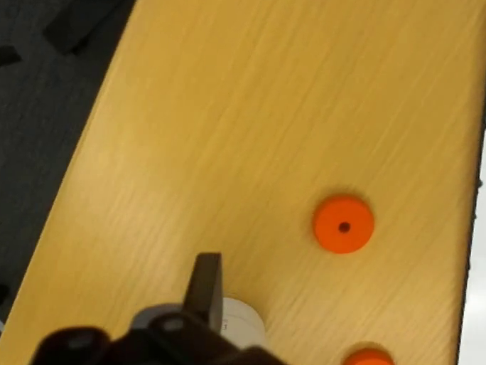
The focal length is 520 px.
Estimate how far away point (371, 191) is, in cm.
31.6
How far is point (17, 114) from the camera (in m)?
1.309
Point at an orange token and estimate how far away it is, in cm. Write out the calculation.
Pixel: (342, 217)
Endpoints: (312, 224), (374, 224)
Apparent size = 374 − 312 = 62 px
Physical size ≈ 3.7 cm
Distance from the camera = focal length × physical size ÷ apparent size = 520 × 3.7 ÷ 62 = 31.0 cm
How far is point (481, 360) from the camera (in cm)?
35.5
